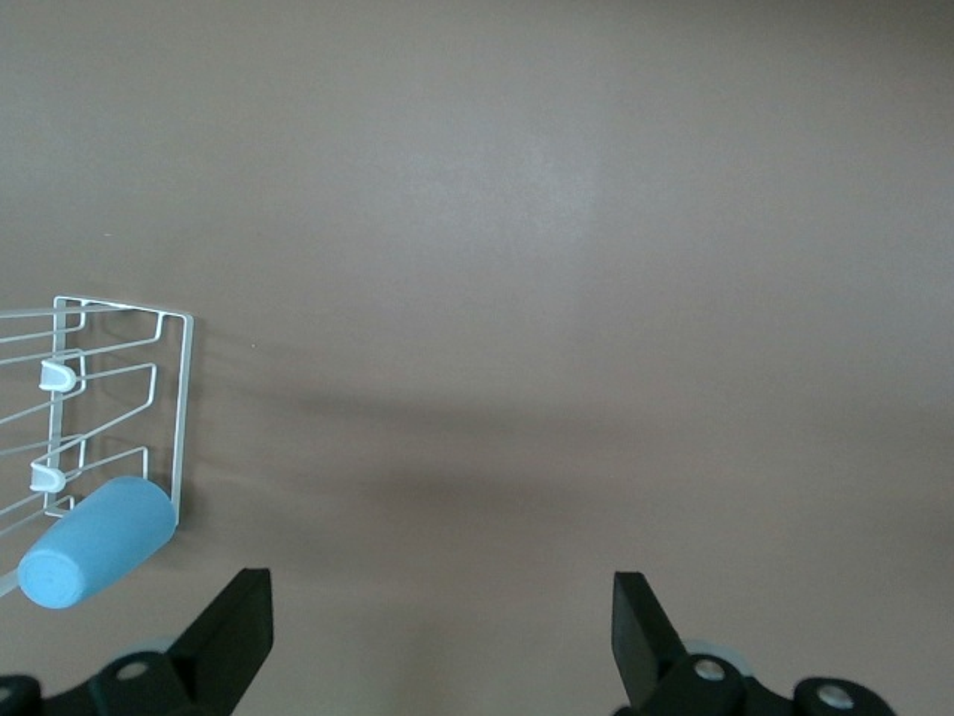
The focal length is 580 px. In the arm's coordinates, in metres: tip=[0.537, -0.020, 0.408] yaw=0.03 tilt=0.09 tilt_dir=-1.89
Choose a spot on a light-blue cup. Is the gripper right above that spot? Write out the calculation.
Light-blue cup: at (117, 528)
Going straight down, the gripper lands at: (483, 362)
Gap right in the picture ≈ -0.293 m
Gap up in the picture ≈ -0.113 m
Picture right, in the arm's axes = (cos(yaw), sin(yaw)) = (cos(0.03), sin(0.03)) = (1.000, 0.030)
Picture up, in the arm's axes = (-sin(yaw), cos(yaw)) = (-0.030, 1.000)
Move = gap right × picture right + gap up × picture up = -0.293 × (1.000, 0.030) + (-0.113) × (-0.030, 1.000) = (-0.290, -0.122) m
New position = tip + move = (0.537, -0.020) + (-0.290, -0.122) = (0.247, -0.142) m
Distance to move = √((-0.290)² + (-0.122)²) = 0.315 m
Lined up (within 0.02 m)? 0.315 ≥ 0.02, so no
